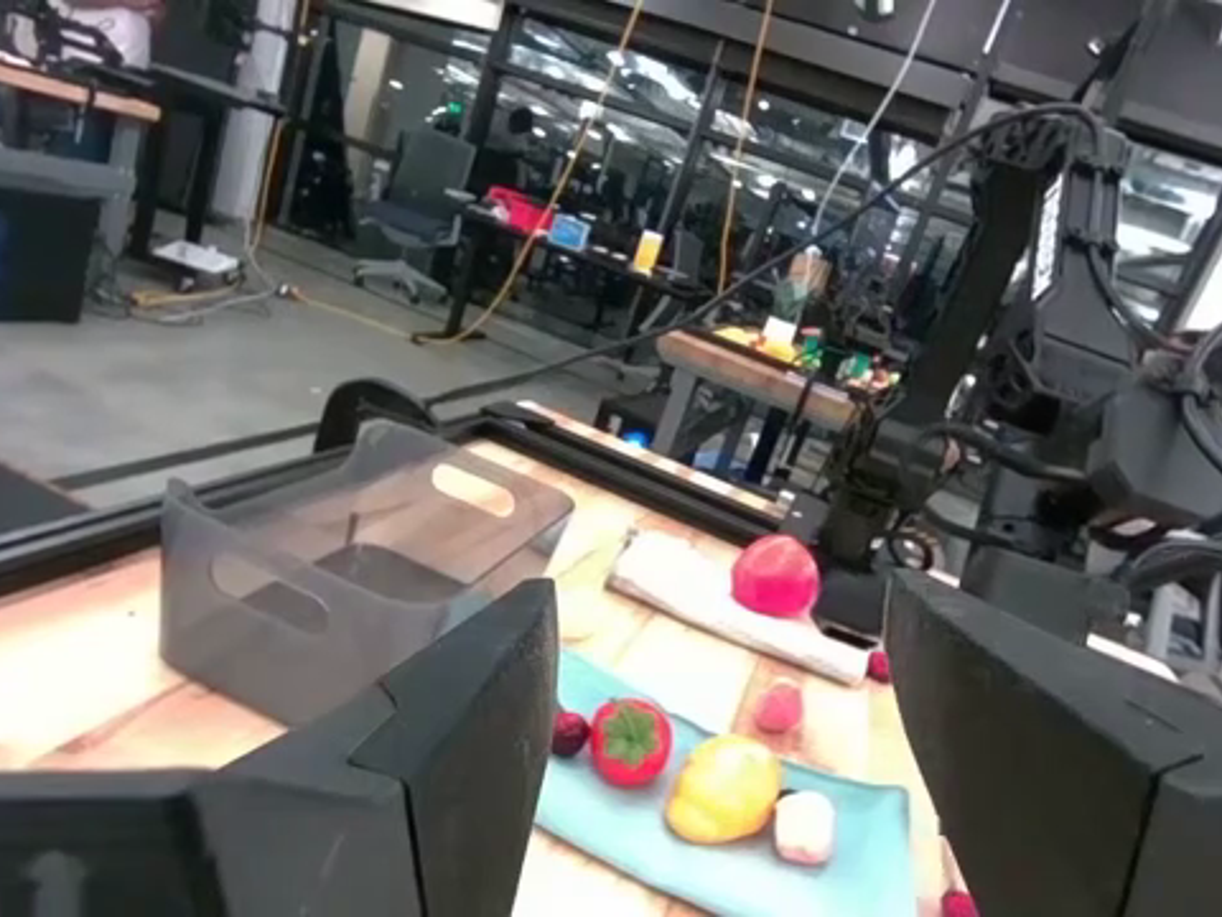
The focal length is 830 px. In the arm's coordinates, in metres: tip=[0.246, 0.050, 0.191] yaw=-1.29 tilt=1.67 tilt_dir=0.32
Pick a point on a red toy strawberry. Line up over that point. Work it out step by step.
Red toy strawberry: at (630, 737)
Where the gripper would land: below the picture
Gap right in the picture ≈ 0.039 m
Gap up in the picture ≈ 0.232 m
Picture right, in the arm's axes = (cos(yaw), sin(yaw)) = (cos(-1.29), sin(-1.29)) = (0.277, -0.961)
Picture up, in the arm's axes = (-sin(yaw), cos(yaw)) = (0.961, 0.277)
Move = gap right × picture right + gap up × picture up = 0.039 × (0.277, -0.961) + 0.232 × (0.961, 0.277) = (0.234, 0.027) m
Target = tip + move = (0.246, 0.050) + (0.234, 0.027) = (0.480, 0.077) m
Length of the move = √(0.234² + 0.027²) = 0.236 m
Lined up before the move (within 0.02 m)? 0.236 ≥ 0.02, so no
